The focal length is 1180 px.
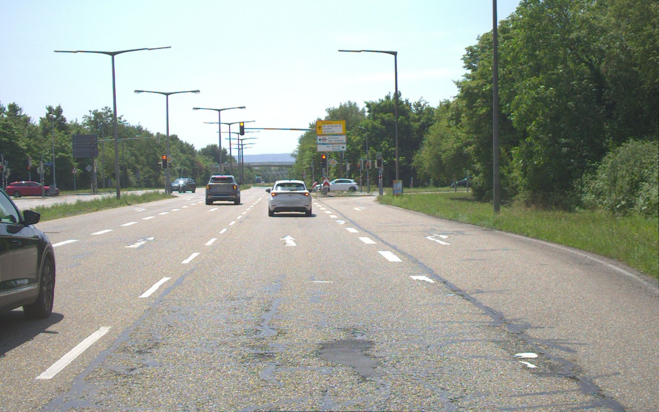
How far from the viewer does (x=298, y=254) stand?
22.0 m

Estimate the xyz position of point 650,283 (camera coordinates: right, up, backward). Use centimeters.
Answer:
(442, -111, -1606)

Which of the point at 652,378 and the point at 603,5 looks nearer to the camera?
the point at 652,378

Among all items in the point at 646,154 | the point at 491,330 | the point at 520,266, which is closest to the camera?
the point at 491,330

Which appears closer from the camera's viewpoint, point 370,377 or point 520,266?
point 370,377

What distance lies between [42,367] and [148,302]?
465 centimetres

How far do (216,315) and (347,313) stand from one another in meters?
1.43

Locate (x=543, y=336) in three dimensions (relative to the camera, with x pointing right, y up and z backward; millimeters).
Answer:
(2017, -1251, -10966)

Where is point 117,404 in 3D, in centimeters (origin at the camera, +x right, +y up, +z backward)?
(-140, -134, -782)

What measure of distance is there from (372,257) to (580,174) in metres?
30.2

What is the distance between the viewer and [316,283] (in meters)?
16.3

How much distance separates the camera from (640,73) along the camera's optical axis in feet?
152

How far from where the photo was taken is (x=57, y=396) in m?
8.09

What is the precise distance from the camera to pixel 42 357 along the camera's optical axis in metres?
9.69

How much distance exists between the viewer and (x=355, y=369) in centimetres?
925

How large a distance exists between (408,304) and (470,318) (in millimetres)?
1443

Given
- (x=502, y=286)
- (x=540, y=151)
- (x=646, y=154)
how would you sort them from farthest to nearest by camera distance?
(x=540, y=151) > (x=646, y=154) > (x=502, y=286)

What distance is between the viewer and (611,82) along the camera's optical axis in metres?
50.4

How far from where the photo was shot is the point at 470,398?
804 centimetres

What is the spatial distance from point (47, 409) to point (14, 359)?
213 cm

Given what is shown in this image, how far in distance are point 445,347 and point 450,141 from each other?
202 ft

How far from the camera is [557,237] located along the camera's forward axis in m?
27.1

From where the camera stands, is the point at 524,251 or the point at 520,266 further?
the point at 524,251
